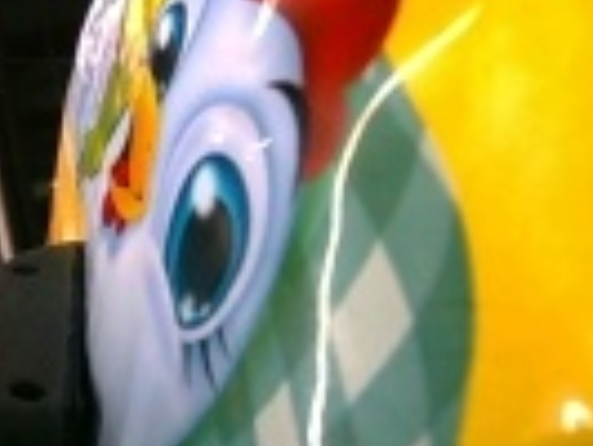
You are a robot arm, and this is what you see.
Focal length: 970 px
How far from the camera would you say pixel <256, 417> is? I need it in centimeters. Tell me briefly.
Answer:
Pixel <256, 417> has a depth from the camera of 6.9 centimeters.
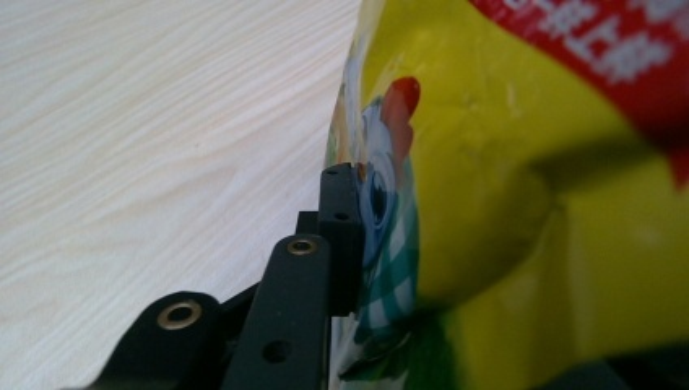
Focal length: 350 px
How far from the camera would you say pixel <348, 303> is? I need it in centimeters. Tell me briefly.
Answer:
Pixel <348, 303> has a depth from the camera of 9.1 centimeters.
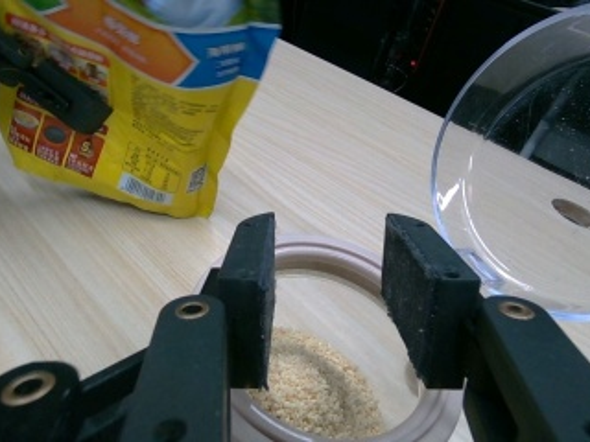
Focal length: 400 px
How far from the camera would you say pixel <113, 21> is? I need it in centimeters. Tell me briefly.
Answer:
Pixel <113, 21> has a depth from the camera of 18.4 centimeters.
